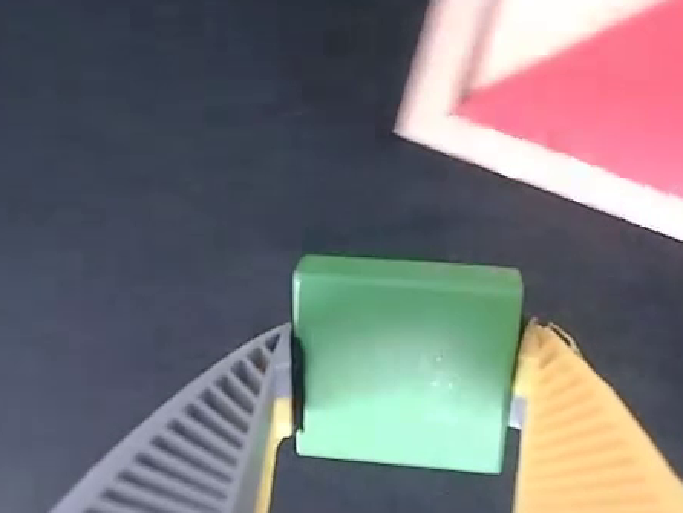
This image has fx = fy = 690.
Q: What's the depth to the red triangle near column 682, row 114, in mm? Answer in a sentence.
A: The red triangle near column 682, row 114 is at a depth of 147 millimetres.
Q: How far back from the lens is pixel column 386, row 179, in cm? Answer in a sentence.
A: Pixel column 386, row 179 is at a depth of 18.2 centimetres.
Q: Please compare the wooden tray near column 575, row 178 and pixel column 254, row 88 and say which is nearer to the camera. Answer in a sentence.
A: Of the wooden tray near column 575, row 178 and pixel column 254, row 88, the camera is closer to the wooden tray near column 575, row 178.
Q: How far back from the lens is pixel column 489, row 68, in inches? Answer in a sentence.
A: Relative to the camera, pixel column 489, row 68 sits at a depth of 6.4 inches.
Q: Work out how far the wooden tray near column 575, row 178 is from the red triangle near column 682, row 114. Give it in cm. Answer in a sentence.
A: Between the wooden tray near column 575, row 178 and the red triangle near column 682, row 114, the distance is 2.6 centimetres.
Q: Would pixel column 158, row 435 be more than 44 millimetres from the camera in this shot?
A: Yes.
